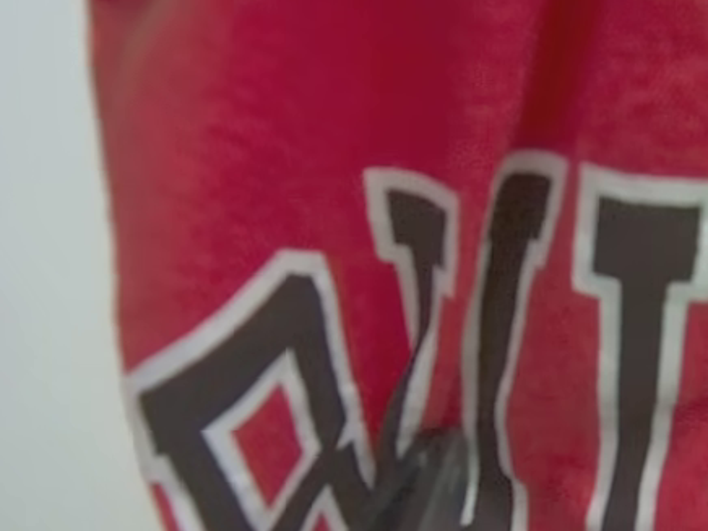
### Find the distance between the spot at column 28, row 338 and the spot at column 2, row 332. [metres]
0.017

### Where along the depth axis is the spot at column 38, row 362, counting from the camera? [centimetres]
62.5

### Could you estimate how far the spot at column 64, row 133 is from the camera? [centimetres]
62.0

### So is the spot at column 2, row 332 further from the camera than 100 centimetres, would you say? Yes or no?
no

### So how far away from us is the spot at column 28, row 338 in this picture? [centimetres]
61.8

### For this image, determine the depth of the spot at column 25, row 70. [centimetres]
59.8

